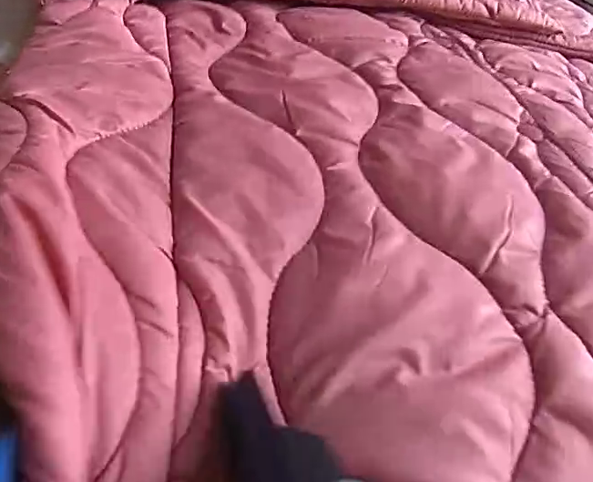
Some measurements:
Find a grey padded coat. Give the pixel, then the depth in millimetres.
Grey padded coat not visible.
i need the depth for the large pink quilted coat at (363, 219)
Report lengths in millimetres. Number only.
185
Camera-to-spot at (577, 396) range? Report lengths in millimetres. Number only.
152
